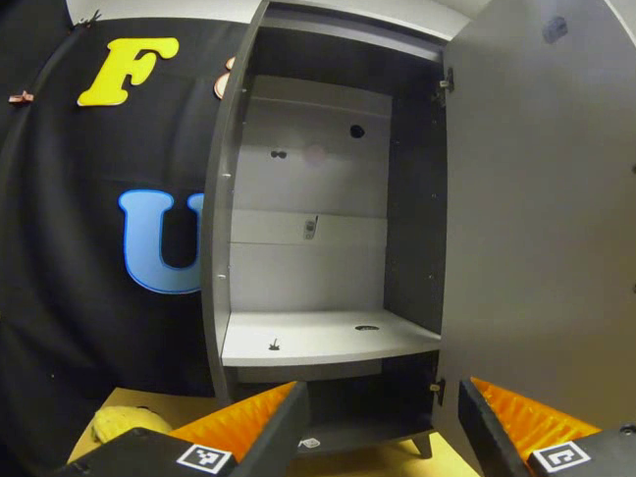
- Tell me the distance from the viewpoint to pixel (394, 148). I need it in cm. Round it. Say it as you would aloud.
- Seventy-two centimetres.
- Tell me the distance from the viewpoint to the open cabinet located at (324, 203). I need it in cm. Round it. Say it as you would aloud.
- Seventy-two centimetres.
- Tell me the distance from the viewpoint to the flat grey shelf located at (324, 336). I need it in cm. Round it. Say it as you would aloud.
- Fifty centimetres.
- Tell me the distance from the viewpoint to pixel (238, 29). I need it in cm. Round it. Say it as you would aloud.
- Eighty-four centimetres.
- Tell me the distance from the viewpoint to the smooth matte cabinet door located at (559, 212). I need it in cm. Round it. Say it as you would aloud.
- Twenty-five centimetres.
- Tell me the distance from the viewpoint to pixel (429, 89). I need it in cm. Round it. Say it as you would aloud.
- Fifty-four centimetres.
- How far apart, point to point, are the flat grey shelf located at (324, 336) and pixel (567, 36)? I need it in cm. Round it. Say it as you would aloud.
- Sixty centimetres.
